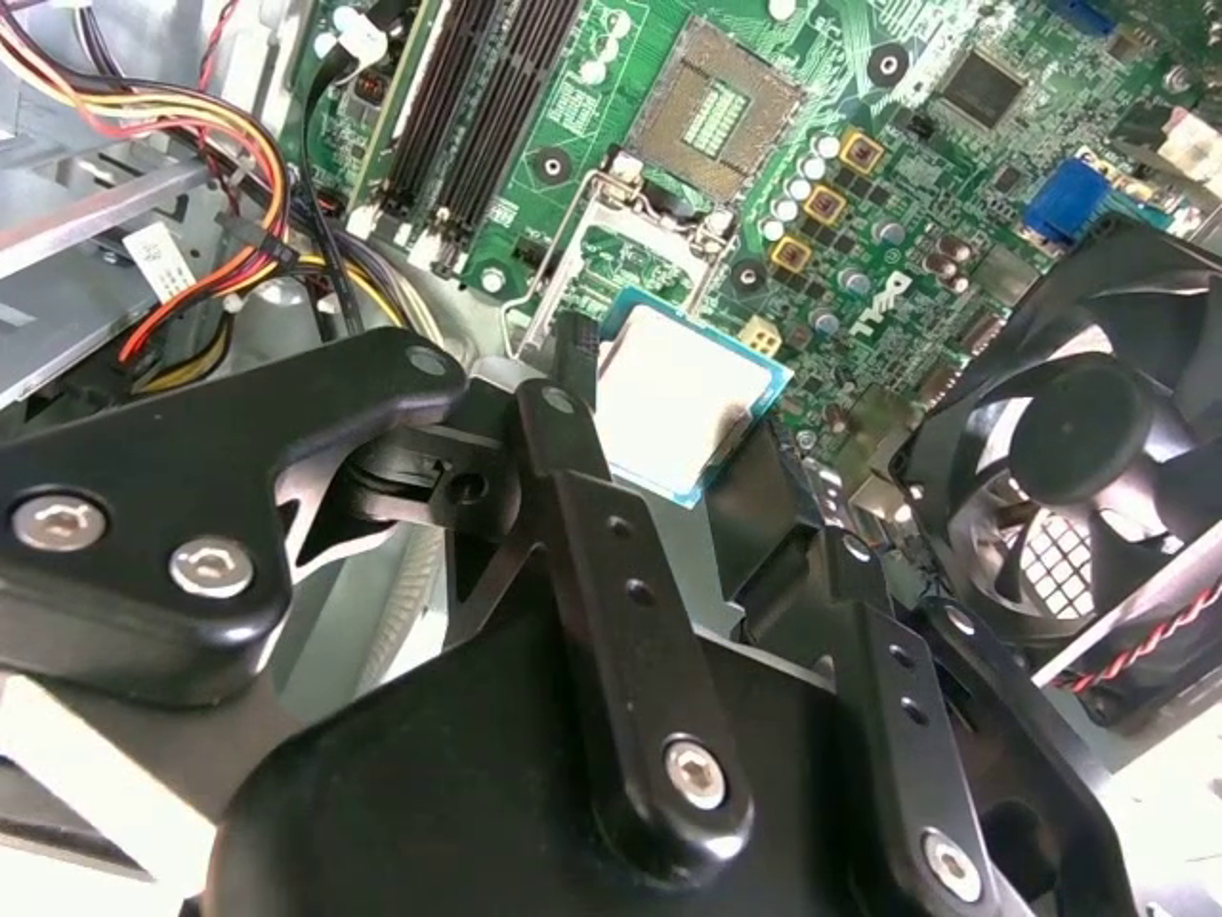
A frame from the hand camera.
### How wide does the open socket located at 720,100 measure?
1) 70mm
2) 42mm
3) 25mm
2) 42mm

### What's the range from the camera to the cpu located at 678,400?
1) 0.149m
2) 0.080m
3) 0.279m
1) 0.149m

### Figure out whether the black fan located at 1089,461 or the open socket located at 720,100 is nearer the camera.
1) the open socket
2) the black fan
2) the black fan

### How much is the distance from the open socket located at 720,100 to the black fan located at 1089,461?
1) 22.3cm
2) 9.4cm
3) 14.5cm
3) 14.5cm

